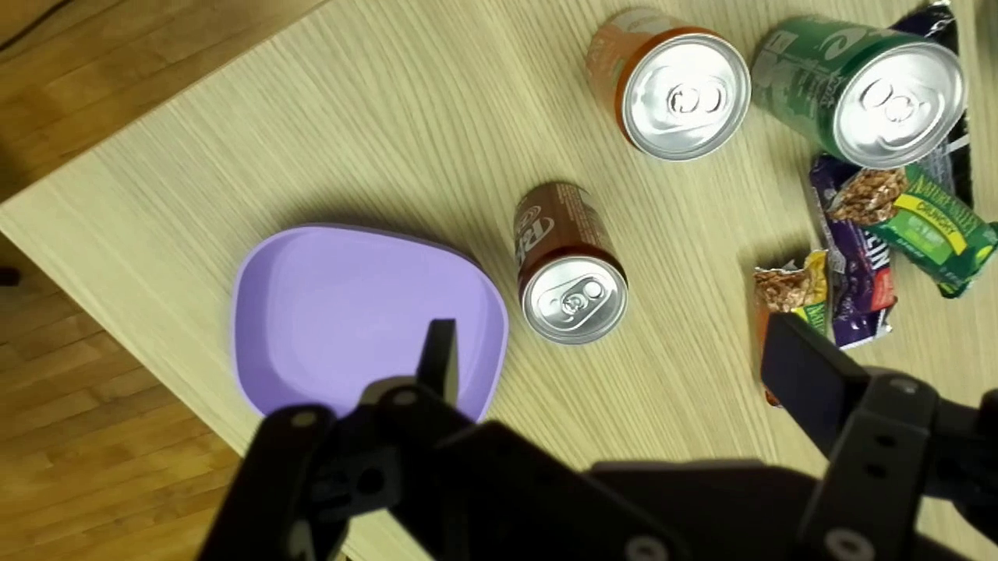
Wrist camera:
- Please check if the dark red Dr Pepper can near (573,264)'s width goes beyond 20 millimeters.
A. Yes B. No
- A
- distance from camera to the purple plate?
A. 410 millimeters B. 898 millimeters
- A
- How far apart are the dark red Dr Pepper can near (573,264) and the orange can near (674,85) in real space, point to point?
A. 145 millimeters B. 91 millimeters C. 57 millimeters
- B
